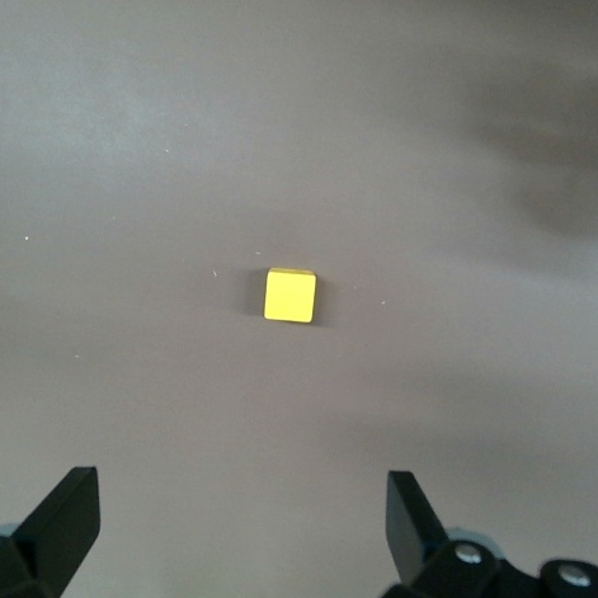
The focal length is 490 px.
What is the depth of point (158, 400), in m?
0.587
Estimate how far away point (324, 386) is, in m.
0.575
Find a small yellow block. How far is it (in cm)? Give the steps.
Location: (290, 286)
Edge pixels: (287, 321), (292, 269)
Size in pixels = sqrt((292 - 287)**2 + (321 - 269)**2) = 52 px
Physical size ~ 5.4 cm
Depth = focal length * physical size / size in pixels = 490 * 5.4 / 52 = 50.9 cm
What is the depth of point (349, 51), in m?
0.513
